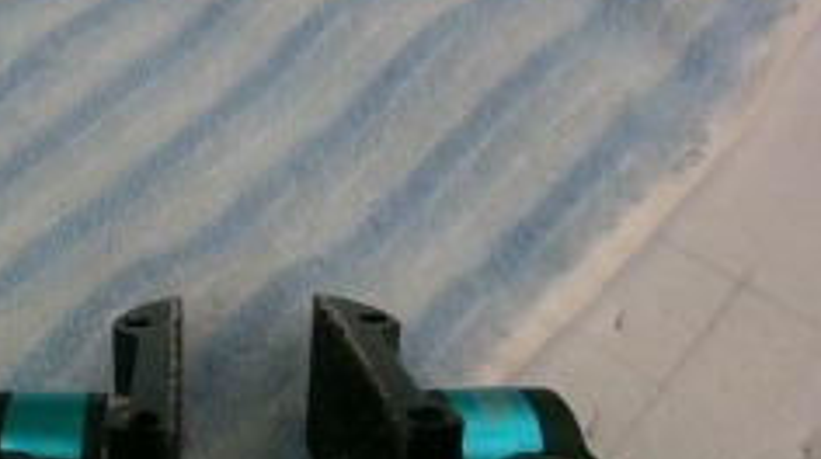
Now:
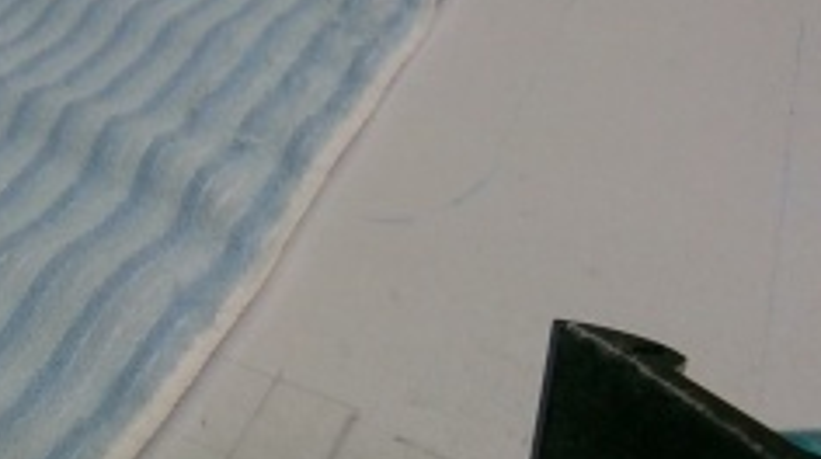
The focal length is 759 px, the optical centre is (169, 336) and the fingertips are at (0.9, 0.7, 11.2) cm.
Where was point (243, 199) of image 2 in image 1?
out of view
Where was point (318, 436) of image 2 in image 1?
[813, 389]
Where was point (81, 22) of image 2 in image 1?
out of view
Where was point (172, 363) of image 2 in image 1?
[610, 218]
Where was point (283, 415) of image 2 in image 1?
[752, 342]
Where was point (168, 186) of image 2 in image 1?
out of view
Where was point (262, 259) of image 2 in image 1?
[745, 88]
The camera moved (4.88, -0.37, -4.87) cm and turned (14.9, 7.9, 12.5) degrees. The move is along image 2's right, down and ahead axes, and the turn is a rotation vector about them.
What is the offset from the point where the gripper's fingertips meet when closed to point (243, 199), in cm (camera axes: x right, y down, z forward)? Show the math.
Match in image 1: out of view, so can't triangulate
Depth by eye ≈ 22.2 cm
Right of the camera = (x - centre x) * depth / focal length = (243 - 169) * 22.2 / 759 = 2.2 cm
Down from the camera = (y - centre y) * depth / focal length = (199 - 336) * 22.2 / 759 = -4.0 cm
From the fingertips = (right, down, depth) - fingertips = (2.2, -4.0, 22.2) - (0.9, 0.7, 11.2) = (1.3, -4.7, 11.0) cm
Between the fingers? no
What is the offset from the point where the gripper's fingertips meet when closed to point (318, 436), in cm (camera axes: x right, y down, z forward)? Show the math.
Match in image 1: (813, 389)
Lens distortion: small
With the camera's turn undone = (813, 389) rotated by (-14.9, -7.9, -12.5) degrees = (683, 455)
Shift in x = 683 - 318 = 365 px
Pixels from centre = 683 - 169 = 514 px
Depth = (focal length * move right - pixels from centre * move ahead) / shift = (759 * 4.88 - 514 * (-4.87)) / 365 = (3703.92 - (-2503.18)) / 365 = 6207.1 / 365 = 17.0 cm
Right of the camera = (x - centre x) * depth / focal length = (318 - 169) * 17.0 / 759 = 3.3 cm
Down from the camera = (y - centre y) * depth / focal length = (436 - 336) * 17.0 / 759 = 2.2 cm
From the fingertips = (right, down, depth) - fingertips = (3.3, 2.2, 17.0) - (0.9, 0.7, 11.2) = (2.4, 1.5, 5.8) cm
Between the fingers? no
